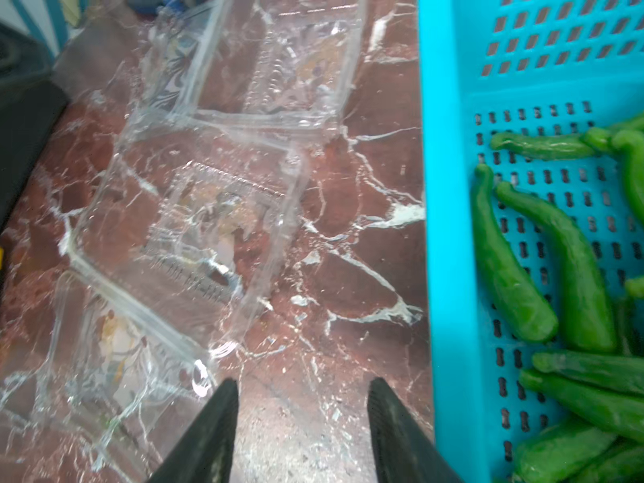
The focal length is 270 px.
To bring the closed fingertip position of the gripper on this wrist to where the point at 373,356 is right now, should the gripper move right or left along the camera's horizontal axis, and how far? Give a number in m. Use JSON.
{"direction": "right", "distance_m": 0.041}

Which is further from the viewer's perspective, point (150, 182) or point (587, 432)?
point (150, 182)

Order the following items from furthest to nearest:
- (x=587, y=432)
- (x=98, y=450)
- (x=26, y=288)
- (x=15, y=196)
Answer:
(x=15, y=196), (x=26, y=288), (x=98, y=450), (x=587, y=432)

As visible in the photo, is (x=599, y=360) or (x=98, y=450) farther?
(x=98, y=450)

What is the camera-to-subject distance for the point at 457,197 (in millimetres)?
103

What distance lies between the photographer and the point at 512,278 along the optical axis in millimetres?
159

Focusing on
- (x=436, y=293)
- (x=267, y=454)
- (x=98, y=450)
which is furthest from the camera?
(x=98, y=450)

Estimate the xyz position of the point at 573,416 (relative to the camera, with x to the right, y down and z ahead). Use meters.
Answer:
(0.130, 0.085, 0.152)

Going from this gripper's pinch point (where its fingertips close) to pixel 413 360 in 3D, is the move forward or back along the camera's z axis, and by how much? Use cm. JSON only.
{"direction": "forward", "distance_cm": 8.7}

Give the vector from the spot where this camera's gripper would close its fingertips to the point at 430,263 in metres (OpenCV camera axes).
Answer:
(0.044, -0.042, 0.003)

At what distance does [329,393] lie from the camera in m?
0.188

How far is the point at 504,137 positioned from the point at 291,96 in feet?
0.585

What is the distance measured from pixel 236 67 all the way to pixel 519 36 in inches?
9.73

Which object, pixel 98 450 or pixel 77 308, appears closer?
pixel 98 450

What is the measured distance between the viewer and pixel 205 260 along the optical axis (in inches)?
9.24

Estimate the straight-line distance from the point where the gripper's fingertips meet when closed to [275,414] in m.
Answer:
0.119

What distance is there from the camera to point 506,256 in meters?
0.163

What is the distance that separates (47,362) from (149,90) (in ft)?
0.964

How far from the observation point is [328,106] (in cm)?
24.5

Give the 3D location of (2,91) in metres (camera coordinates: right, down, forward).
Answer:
(-0.152, -0.066, 0.116)

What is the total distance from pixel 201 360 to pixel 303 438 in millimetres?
96

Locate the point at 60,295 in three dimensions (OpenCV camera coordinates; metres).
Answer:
(-0.273, 0.052, 0.263)

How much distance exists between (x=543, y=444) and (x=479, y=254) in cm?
9.2

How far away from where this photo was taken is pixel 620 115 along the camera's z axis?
0.191 m

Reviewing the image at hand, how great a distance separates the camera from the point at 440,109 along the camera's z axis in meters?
0.112

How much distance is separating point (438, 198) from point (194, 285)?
0.680 ft

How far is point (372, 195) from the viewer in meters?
0.216
